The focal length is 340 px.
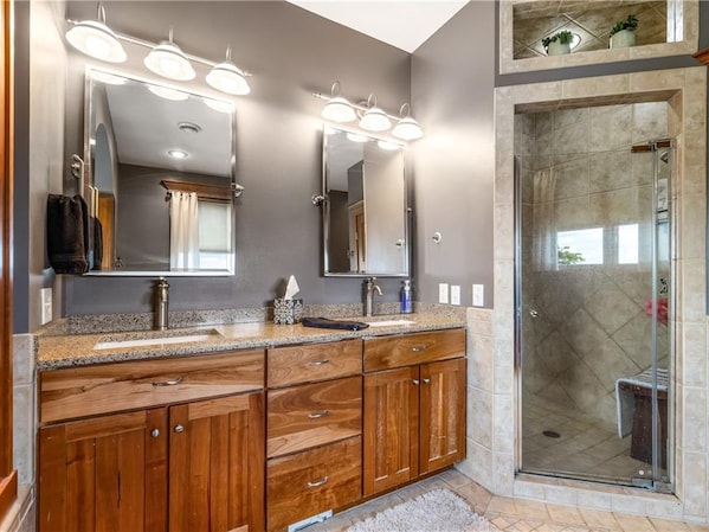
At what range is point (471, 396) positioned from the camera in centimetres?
201

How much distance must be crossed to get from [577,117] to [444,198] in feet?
4.34

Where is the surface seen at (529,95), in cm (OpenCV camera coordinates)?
(98, -95, 187)

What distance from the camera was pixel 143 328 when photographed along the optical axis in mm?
1704

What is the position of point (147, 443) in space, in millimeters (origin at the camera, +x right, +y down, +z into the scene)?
(-746, 640, 1227)

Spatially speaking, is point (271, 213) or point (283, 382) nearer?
point (283, 382)

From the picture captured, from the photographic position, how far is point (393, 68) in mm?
2545

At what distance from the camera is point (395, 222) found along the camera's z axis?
2.50 m

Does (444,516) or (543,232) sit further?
(543,232)

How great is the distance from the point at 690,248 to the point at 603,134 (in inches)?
48.7

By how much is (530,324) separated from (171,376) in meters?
2.02

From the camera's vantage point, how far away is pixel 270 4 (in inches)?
82.1

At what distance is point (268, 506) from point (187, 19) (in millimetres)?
2461

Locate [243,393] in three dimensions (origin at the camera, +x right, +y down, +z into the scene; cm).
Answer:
(-45, 52, 139)

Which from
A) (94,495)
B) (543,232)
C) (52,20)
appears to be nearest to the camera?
(94,495)

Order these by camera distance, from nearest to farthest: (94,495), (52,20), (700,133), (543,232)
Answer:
(94,495)
(52,20)
(700,133)
(543,232)

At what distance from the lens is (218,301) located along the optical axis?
190 cm

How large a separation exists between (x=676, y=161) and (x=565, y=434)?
1.80m

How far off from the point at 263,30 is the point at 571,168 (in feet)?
7.89

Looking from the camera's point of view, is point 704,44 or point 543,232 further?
point 543,232

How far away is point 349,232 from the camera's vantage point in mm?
2299

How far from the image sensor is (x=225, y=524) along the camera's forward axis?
1.36 meters

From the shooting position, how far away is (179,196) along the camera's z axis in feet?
5.95
